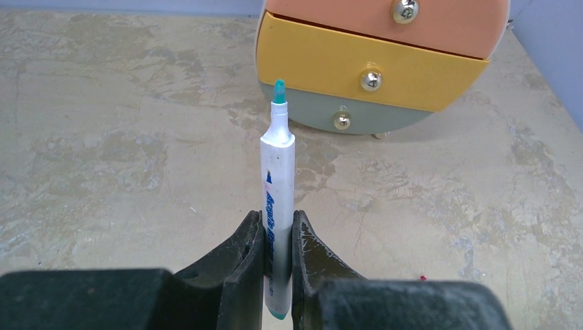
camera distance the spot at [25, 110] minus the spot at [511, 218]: -7.2 centimetres
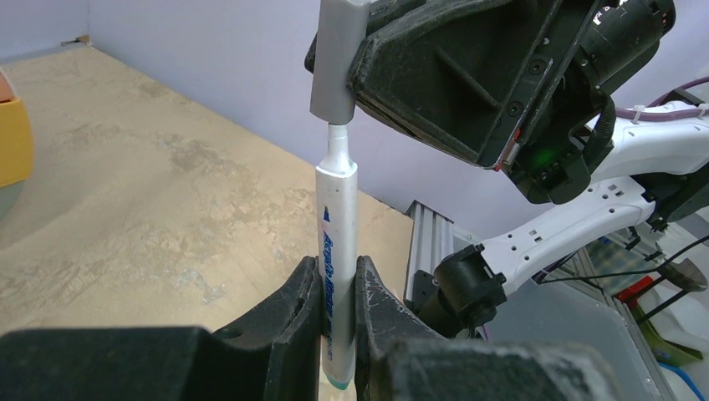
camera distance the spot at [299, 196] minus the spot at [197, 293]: 20.8 centimetres
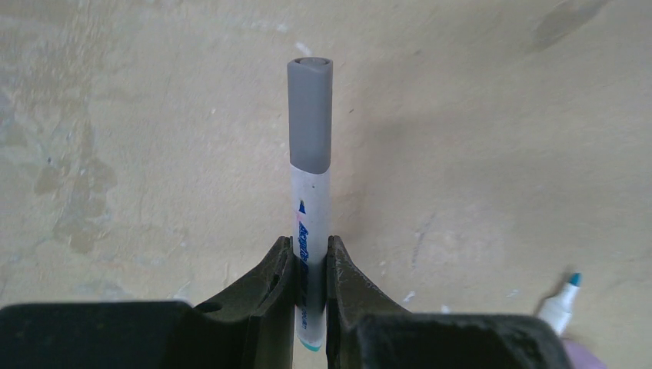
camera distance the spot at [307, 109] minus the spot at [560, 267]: -8.4 centimetres
